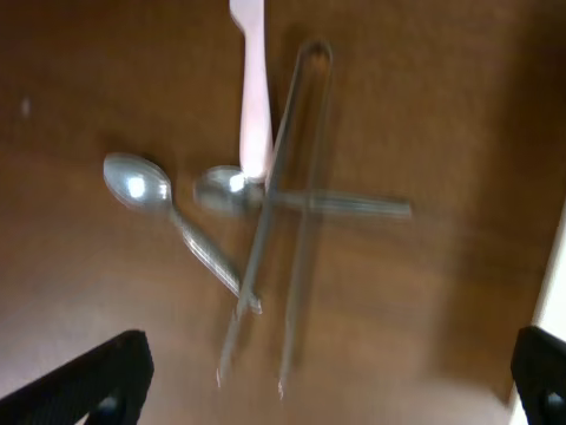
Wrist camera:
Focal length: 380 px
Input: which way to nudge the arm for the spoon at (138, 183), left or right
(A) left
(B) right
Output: (A) left
